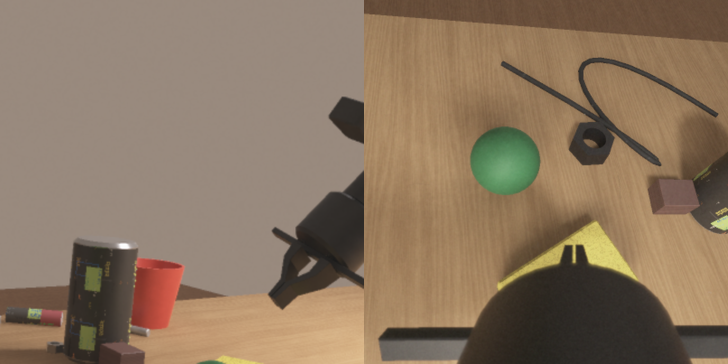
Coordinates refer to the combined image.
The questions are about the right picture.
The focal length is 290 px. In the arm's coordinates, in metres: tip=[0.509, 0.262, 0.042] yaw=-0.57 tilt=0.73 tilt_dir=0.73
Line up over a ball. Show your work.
Ball: pixel (505, 161)
Where the gripper would land if lowered straight down: (553, 278)
Offset right in the image ≈ -0.043 m
Offset up in the image ≈ 0.078 m
Image right, in the arm's axes = (cos(yaw), sin(yaw)) = (cos(-0.57), sin(-0.57)) = (0.842, -0.540)
Image up, in the arm's axes = (-sin(yaw), cos(yaw)) = (0.540, 0.842)
Move = offset right × image right + offset up × image up = -0.043 × (0.842, -0.540) + 0.078 × (0.540, 0.842) = (0.006, 0.089) m
Target = tip + move = (0.509, 0.262) + (0.006, 0.089) = (0.515, 0.351) m
Distance to move = √(0.006² + 0.089²) = 0.089 m
Already lined up (within 0.02 m)? 0.089 ≥ 0.02, so no
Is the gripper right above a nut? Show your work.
Nut: pixel (594, 136)
Where the gripper would land if lowered straight down: (553, 278)
Offset right in the image ≈ 0.043 m
Offset up in the image ≈ 0.145 m
Image right, in the arm's axes = (cos(yaw), sin(yaw)) = (cos(-0.57), sin(-0.57)) = (0.842, -0.540)
Image up, in the arm's axes = (-sin(yaw), cos(yaw)) = (0.540, 0.842)
Move = offset right × image right + offset up × image up = 0.043 × (0.842, -0.540) + 0.145 × (0.540, 0.842) = (0.115, 0.099) m
Target = tip + move = (0.509, 0.262) + (0.115, 0.099) = (0.624, 0.361) m
Distance to move = √(0.115² + 0.099²) = 0.152 m
Lined up (within 0.02 m)? 0.152 ≥ 0.02, so no
